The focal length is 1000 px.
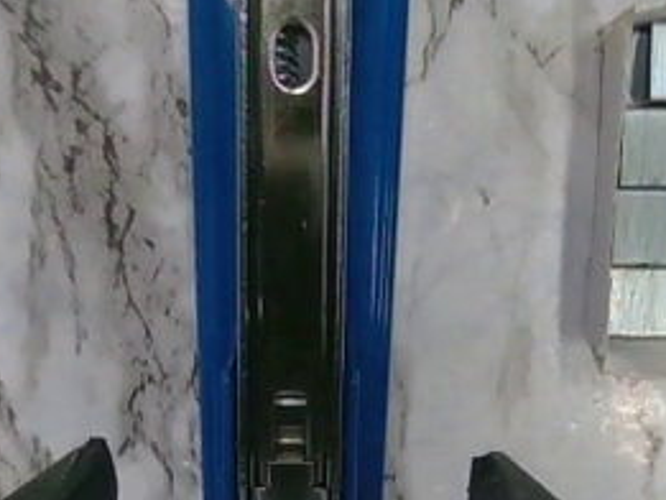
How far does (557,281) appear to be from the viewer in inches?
6.99

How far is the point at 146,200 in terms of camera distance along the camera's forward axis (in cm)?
17.4

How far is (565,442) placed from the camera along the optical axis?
0.182 metres

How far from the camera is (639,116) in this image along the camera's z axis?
16.3 cm

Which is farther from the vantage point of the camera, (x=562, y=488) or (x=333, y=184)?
(x=562, y=488)

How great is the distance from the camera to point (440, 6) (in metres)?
0.171

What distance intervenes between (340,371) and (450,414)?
3.6cm

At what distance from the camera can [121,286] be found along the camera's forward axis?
17.6 centimetres

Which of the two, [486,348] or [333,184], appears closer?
[333,184]

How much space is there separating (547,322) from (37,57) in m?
0.099

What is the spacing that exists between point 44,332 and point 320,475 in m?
0.058

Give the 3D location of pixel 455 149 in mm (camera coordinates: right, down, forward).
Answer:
(21, -17, 174)

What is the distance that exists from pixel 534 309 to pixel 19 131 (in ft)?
0.310

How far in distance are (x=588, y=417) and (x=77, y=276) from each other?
0.095 m

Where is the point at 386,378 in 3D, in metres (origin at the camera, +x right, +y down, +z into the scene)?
(0.010, 0.023, 0.177)

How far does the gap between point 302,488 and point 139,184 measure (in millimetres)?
59

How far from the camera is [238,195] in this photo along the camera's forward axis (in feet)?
0.488

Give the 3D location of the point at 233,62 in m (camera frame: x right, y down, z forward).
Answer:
(-0.016, -0.029, 0.161)

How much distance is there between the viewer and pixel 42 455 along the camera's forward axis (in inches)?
7.07

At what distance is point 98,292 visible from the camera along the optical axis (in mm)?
176
